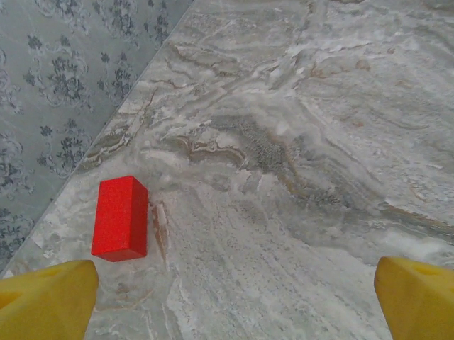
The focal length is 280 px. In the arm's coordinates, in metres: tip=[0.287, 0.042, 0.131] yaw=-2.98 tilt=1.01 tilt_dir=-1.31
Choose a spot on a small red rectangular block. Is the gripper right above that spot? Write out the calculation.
Small red rectangular block: at (120, 218)
Spot straight below the gripper: (259, 308)
Offset right in the image ≈ -0.098 m
Offset up in the image ≈ 0.059 m
Image right, in the arm's axes = (cos(yaw), sin(yaw)) = (cos(-2.98), sin(-2.98)) = (-0.987, -0.161)
Image up, in the arm's axes = (-sin(yaw), cos(yaw)) = (0.161, -0.987)
Move = offset right · image right + offset up · image up = -0.098 · (-0.987, -0.161) + 0.059 · (0.161, -0.987) = (0.106, -0.042) m
Goal = tip + move = (0.287, 0.042) + (0.106, -0.042) = (0.393, 0.000) m
Distance to move = √(0.106² + (-0.042)²) = 0.114 m
Lined up (within 0.02 m)? 0.114 ≥ 0.02, so no
